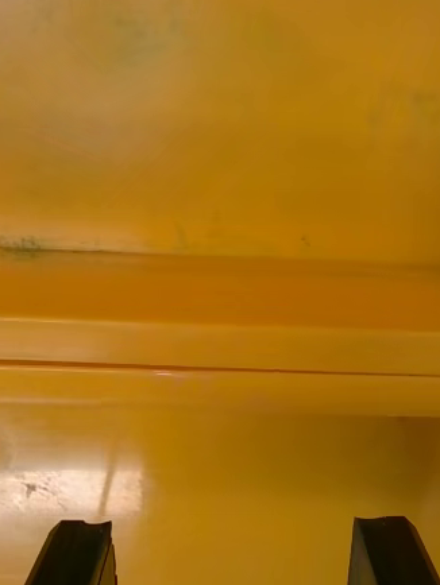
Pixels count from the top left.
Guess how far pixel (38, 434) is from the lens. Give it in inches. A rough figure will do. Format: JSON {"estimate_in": 10}
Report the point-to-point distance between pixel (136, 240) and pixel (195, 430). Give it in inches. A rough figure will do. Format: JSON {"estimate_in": 4}
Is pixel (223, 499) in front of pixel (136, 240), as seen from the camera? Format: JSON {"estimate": false}
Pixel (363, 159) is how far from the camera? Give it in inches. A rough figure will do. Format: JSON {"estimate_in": 8}
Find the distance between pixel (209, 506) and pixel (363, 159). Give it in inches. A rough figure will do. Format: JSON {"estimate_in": 7}
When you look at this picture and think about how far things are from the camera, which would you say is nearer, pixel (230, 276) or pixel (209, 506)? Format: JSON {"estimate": "pixel (230, 276)"}
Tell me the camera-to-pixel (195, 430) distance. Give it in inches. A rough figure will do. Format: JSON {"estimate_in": 10}
